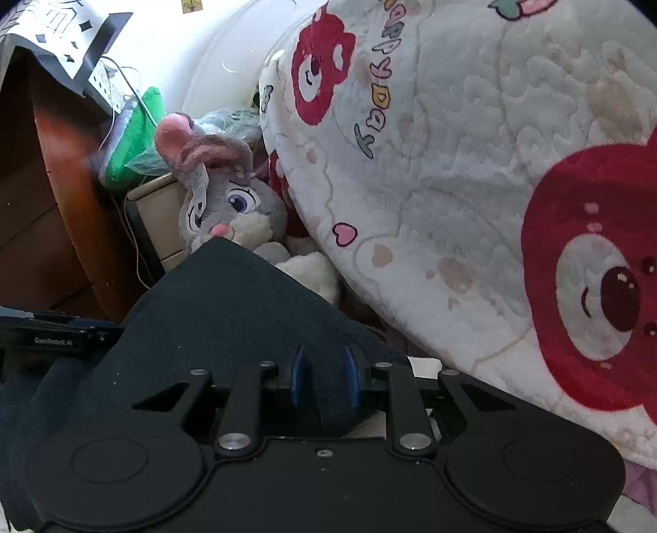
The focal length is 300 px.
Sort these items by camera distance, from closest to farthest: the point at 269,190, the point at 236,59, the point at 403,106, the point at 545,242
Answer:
the point at 545,242 < the point at 403,106 < the point at 269,190 < the point at 236,59

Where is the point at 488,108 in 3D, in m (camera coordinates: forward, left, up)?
(0.200, -0.140, 0.147)

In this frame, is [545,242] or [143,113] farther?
[143,113]

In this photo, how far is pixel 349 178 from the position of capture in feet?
1.412

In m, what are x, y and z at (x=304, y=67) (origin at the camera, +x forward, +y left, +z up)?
(0.445, 0.034, 0.383)

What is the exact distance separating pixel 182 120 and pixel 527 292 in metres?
0.593

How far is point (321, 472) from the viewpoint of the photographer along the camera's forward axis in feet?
0.161

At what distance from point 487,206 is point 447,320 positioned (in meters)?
0.146

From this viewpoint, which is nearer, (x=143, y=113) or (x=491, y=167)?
(x=491, y=167)

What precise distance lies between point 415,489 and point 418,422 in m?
0.021

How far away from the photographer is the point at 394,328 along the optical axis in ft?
1.242

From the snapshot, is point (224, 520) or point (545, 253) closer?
point (224, 520)

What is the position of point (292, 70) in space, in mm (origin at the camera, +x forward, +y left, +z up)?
(489, 60, 412)

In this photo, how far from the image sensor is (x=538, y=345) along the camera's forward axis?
244 millimetres

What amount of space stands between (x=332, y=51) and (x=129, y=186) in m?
0.465

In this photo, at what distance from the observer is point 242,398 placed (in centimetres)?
7.4

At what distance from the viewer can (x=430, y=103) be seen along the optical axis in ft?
0.827

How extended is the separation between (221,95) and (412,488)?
957mm

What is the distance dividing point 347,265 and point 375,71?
0.266 meters

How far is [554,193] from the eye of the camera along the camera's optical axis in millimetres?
182

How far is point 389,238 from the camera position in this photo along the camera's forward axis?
0.401 metres

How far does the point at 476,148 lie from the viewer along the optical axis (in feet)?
0.758

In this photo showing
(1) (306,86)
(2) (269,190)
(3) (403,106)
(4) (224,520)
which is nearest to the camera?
(4) (224,520)
